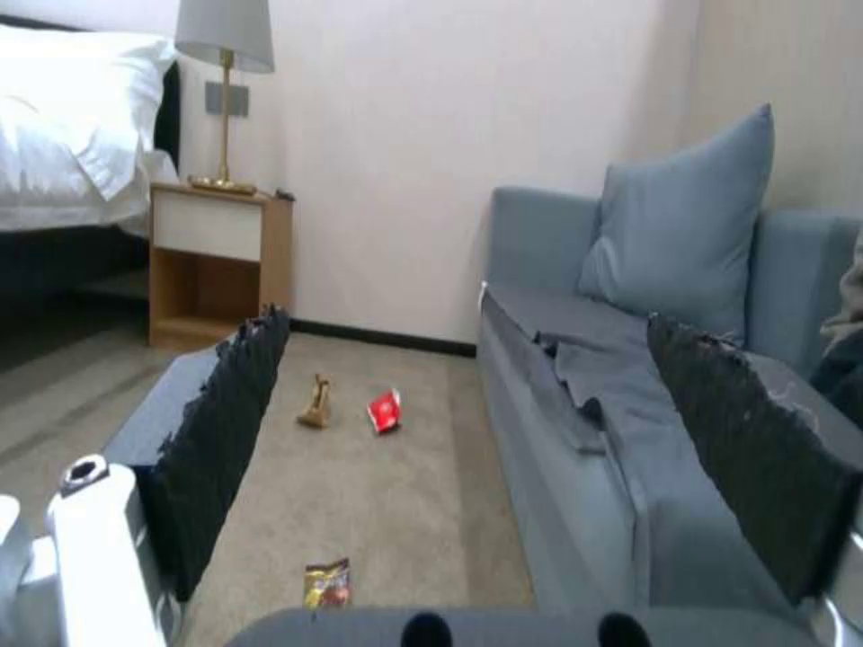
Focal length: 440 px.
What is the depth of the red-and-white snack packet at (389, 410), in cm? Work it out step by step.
Real size ≈ 9.7 cm
Opposite edges: (369, 417), (400, 407)
Size in pixels = √((400 - 369)² + (417 - 407)²) = 33 px
Depth = focal length × real size / size in pixels = 440 × 9.7 / 33 = 129.3 cm
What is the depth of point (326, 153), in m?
1.826
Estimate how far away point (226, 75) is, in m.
1.526
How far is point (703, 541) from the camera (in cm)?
41.7
